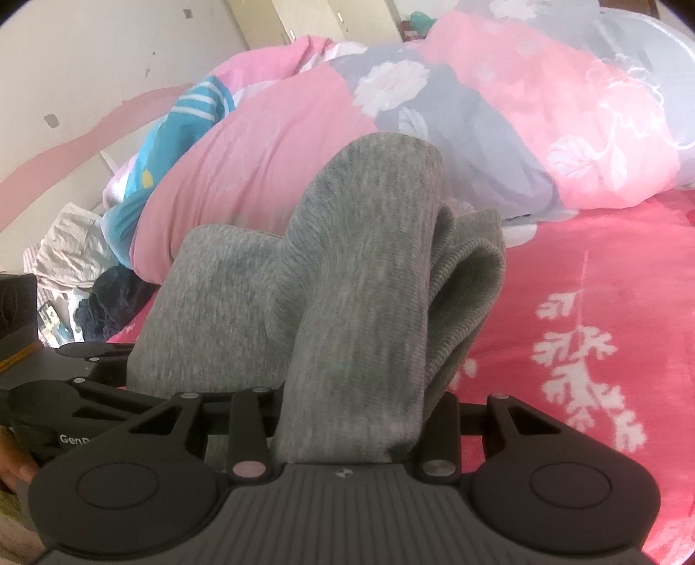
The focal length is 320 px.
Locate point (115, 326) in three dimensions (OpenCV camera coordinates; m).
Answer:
(-0.472, 0.060, 0.541)

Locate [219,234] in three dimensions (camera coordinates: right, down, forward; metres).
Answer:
(-0.069, -0.034, 0.166)

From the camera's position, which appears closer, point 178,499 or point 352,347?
point 178,499

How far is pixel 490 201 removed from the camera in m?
0.326

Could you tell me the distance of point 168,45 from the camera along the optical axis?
1220mm

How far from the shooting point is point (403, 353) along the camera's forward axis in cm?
6.9

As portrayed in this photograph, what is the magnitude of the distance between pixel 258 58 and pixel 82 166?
104.1 cm

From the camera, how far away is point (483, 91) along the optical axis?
0.968 ft

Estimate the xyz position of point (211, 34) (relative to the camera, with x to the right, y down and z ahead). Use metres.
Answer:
(-0.892, -1.752, 1.481)

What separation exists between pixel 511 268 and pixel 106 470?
0.359 metres

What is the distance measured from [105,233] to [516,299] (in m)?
0.638

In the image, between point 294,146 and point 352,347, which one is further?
point 294,146

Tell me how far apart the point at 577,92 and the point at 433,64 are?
202 millimetres

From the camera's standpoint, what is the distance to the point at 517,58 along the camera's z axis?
292mm

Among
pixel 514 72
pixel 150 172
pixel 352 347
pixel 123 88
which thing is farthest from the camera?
pixel 123 88

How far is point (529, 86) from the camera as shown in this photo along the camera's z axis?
0.270 m

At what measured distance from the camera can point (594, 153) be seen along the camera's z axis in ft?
0.797

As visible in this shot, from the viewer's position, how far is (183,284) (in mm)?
154

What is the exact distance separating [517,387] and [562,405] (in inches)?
1.59

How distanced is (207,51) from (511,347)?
2266 mm

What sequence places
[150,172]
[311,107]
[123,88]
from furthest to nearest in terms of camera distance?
1. [123,88]
2. [150,172]
3. [311,107]

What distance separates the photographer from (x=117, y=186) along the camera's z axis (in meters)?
0.764
